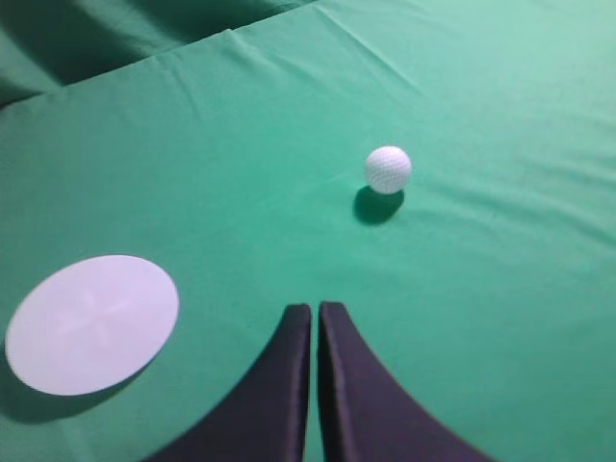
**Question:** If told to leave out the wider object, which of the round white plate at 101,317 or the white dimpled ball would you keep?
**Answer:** the white dimpled ball

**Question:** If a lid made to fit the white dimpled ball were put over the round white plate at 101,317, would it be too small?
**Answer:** yes

